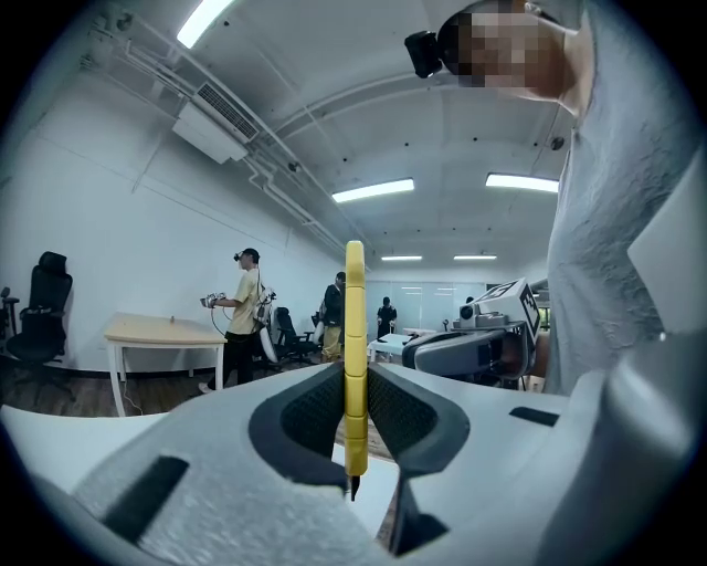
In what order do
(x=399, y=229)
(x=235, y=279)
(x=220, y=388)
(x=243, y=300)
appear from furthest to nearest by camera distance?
(x=399, y=229) > (x=235, y=279) > (x=243, y=300) > (x=220, y=388)

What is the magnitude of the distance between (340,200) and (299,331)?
2885 millimetres

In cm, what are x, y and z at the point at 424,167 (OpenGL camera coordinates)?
(126.3, 207.9, -250.9)

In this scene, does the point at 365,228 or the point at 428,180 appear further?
the point at 365,228

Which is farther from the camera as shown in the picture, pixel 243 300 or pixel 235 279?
pixel 235 279

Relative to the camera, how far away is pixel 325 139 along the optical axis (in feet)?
6.924

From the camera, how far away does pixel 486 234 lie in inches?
174.05

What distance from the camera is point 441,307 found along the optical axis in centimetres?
538.4

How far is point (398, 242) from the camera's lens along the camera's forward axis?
19.149ft

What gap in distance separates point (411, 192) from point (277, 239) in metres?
2.951

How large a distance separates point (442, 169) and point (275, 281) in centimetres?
372.2

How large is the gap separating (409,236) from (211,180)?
525.9cm

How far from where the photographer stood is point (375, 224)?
4896mm

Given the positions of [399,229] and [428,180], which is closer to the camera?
[428,180]

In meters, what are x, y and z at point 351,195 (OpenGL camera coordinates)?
(-0.033, 1.326, -2.331)

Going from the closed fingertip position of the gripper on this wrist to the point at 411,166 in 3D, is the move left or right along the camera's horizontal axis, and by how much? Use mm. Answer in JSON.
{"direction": "right", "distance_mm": 1014}

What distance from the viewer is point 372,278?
251.58 inches

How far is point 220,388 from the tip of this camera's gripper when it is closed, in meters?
1.816

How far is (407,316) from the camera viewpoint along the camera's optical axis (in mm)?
5730

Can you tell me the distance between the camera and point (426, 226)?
180.99 inches

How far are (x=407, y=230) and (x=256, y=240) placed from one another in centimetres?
425.0

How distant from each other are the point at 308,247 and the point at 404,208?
2.563 metres

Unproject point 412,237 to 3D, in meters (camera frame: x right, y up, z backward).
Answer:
(1.947, 1.550, -5.293)

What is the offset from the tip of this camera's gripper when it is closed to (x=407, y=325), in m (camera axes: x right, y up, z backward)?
(1.863, -1.431, -5.556)

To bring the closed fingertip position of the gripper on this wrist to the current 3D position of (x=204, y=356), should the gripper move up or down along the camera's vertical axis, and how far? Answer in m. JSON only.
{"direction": "down", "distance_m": 0.948}

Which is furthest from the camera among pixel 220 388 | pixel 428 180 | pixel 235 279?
pixel 428 180

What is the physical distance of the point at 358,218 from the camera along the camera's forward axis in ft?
15.025
